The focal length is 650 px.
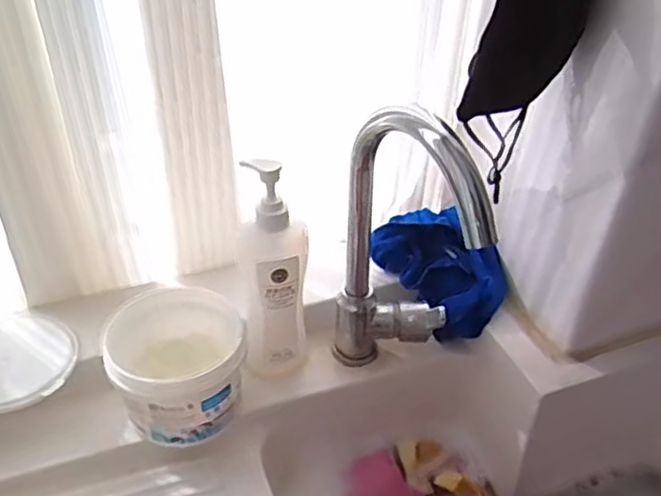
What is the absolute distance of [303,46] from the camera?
0.72 metres

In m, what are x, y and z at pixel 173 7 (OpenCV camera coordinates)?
(-0.133, -0.204, 0.552)

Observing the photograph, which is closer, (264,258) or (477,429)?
(264,258)

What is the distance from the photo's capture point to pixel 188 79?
1.966ft

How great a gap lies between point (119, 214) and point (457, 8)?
0.41 meters

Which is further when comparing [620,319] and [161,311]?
[620,319]

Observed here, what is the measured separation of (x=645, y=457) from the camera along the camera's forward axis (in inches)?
29.63

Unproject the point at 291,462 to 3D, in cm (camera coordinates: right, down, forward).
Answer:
(-4.2, 22.7, 68.4)

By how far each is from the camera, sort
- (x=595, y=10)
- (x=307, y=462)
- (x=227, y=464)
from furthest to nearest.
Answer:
(x=307, y=462), (x=227, y=464), (x=595, y=10)

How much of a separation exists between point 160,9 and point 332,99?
246mm

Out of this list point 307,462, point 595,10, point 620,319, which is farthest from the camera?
point 620,319

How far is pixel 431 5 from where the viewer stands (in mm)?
653

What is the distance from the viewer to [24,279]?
0.67 metres

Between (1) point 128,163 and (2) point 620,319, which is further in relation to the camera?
(2) point 620,319

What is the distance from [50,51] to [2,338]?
0.966ft

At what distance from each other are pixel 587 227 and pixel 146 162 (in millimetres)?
426

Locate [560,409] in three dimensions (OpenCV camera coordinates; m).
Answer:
(0.283, 0.200, 0.812)

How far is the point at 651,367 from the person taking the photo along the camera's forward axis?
0.72 m

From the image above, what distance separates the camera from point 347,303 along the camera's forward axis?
26.31 inches

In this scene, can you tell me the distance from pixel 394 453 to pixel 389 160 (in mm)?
347

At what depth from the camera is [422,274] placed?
2.390 ft

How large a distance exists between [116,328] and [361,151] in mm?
299

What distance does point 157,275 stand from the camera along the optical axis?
74.4 cm
